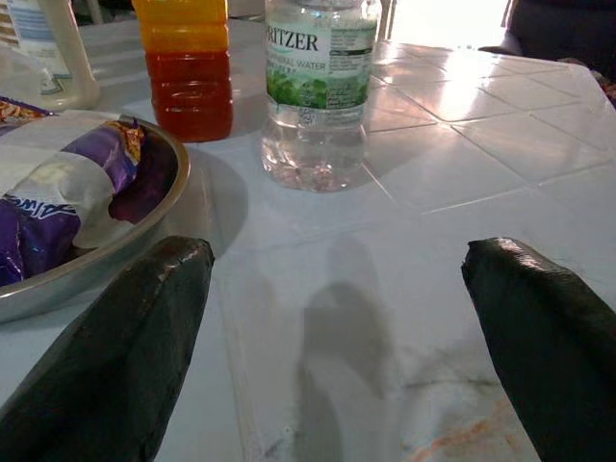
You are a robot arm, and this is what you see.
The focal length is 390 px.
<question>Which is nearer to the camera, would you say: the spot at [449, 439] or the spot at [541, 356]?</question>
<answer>spot at [541, 356]</answer>
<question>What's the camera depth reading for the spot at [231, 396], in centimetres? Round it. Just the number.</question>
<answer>13</answer>
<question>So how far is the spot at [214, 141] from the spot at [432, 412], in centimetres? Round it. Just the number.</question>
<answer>23</answer>
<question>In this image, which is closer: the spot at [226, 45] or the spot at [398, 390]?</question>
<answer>spot at [398, 390]</answer>
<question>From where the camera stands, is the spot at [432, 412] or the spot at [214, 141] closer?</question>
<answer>spot at [432, 412]</answer>
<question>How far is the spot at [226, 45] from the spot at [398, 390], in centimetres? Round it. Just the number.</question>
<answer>24</answer>
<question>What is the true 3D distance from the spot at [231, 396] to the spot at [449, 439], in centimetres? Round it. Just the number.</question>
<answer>7</answer>
